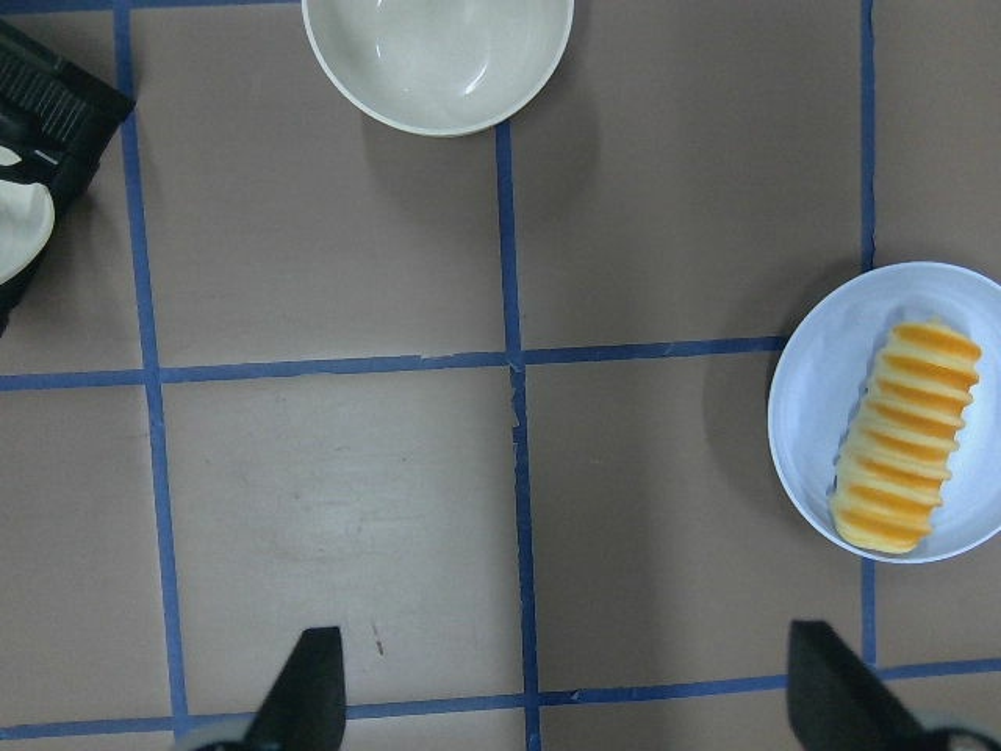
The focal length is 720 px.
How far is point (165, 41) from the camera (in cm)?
46.8
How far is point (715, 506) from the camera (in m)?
0.500
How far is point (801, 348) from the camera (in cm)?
48.4
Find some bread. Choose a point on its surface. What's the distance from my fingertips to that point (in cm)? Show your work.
Where the fingertips would meet: at (560, 637), depth ≈ 16.0 cm
Bread: at (906, 459), depth ≈ 46.8 cm
Forward = object depth - fingertip depth = 46.8 - 16.0 = 30.8 cm
Right of the fingertips ≈ 24.6 cm
Down from the fingertips ≈ -0.3 cm
Total distance = √(forward² + right² + down²) = √(30.8² + 24.6² + (-0.3)²) = 39.4 cm
